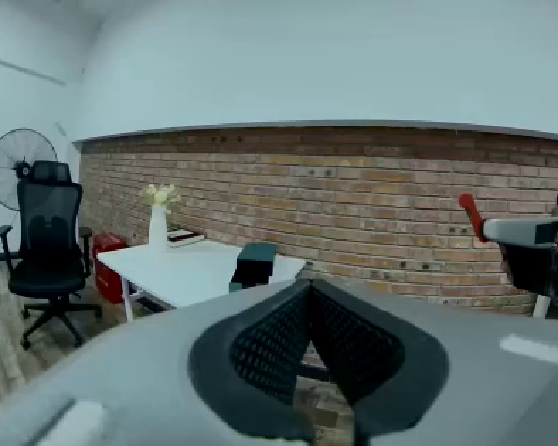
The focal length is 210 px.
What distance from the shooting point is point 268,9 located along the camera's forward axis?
33.16 inches

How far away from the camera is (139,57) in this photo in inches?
52.52

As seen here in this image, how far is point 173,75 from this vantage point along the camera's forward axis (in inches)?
46.17

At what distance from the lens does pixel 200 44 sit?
1.057 meters

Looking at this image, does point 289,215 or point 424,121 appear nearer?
point 424,121

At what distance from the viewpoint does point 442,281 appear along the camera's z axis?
2.812ft

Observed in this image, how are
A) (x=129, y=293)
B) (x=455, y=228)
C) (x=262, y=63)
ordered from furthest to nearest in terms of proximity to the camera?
(x=129, y=293) > (x=262, y=63) > (x=455, y=228)

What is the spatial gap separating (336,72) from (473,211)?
34.83 inches

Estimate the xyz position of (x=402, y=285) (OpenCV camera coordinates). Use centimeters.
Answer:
(58.1, 32.1, 93.5)

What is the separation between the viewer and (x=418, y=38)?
0.594 metres

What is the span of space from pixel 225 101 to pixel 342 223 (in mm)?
889

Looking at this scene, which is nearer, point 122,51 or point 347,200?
point 347,200

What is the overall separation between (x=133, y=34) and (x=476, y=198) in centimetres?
297.1

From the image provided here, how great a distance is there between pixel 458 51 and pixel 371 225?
909mm

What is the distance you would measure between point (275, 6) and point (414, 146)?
3.611 ft

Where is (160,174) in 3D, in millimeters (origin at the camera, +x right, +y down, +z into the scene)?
(-890, -328, 1485)

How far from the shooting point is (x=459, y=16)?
1.566 ft

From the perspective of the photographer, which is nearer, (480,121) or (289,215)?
(480,121)

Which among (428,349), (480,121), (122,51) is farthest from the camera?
(122,51)

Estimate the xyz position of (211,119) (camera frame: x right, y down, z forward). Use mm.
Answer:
(-386, -557, 1073)

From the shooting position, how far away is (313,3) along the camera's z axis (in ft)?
2.426

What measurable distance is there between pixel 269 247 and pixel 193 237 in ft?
1.648

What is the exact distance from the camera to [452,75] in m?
0.580
